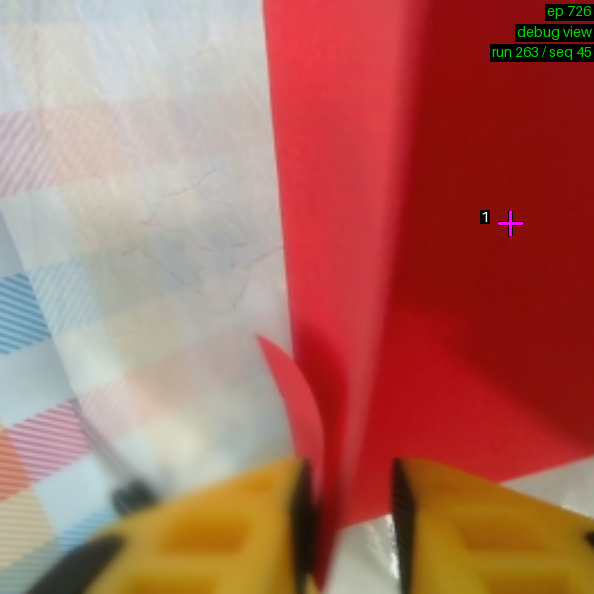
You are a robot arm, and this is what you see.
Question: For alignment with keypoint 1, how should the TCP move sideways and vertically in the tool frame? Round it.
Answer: Right 3 cm, then up 5 cm.

